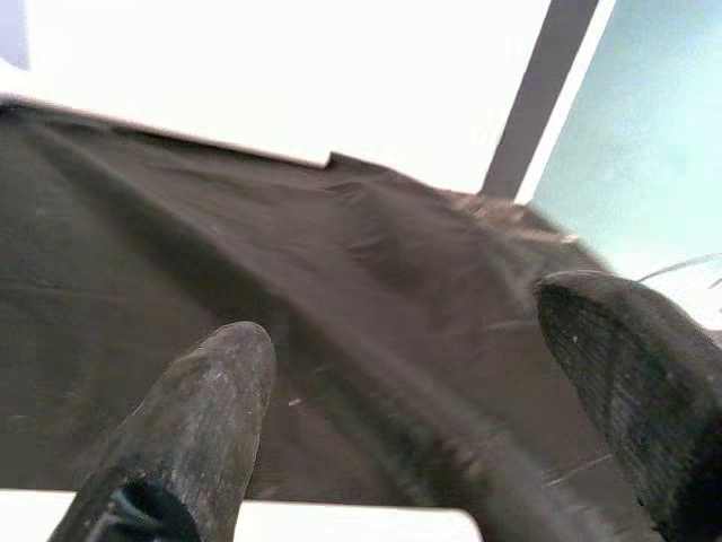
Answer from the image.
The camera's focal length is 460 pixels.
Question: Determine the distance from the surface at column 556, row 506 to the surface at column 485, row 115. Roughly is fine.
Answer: 650 millimeters

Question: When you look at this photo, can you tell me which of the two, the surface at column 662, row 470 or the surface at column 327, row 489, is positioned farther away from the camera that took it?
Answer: the surface at column 327, row 489

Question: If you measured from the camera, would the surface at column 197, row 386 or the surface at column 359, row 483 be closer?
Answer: the surface at column 197, row 386

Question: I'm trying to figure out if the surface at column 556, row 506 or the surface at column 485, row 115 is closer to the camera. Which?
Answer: the surface at column 556, row 506

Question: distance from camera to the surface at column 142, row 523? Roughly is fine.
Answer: 57 millimeters

